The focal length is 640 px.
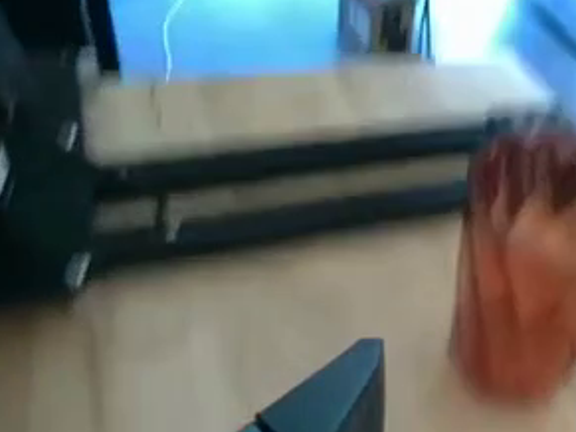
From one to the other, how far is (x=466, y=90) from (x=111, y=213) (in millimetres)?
279

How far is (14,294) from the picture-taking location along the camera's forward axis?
0.323 m

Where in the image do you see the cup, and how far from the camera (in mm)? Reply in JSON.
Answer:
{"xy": [549, 272], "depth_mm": 243}

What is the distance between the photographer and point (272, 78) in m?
0.486

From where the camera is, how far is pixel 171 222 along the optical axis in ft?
1.216

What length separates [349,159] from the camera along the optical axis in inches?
16.00

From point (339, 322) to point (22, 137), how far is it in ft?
0.646

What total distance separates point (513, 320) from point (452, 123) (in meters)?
0.207

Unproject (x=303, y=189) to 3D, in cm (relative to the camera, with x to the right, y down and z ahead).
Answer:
(1.1, -1.6, 39.7)

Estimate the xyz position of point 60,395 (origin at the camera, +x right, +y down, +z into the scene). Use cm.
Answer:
(-9.8, 8.0, 30.4)

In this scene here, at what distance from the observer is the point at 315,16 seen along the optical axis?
8.036ft

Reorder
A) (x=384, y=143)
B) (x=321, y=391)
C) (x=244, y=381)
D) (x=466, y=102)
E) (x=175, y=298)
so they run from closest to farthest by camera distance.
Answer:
(x=321, y=391), (x=244, y=381), (x=175, y=298), (x=384, y=143), (x=466, y=102)

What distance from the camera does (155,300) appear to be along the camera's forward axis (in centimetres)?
34.5

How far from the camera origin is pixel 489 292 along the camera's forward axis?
0.271m

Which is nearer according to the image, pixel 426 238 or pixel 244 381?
pixel 244 381

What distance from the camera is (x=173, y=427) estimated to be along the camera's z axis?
29.2 cm

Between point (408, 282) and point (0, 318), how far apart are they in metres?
0.202

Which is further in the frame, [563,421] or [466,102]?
[466,102]
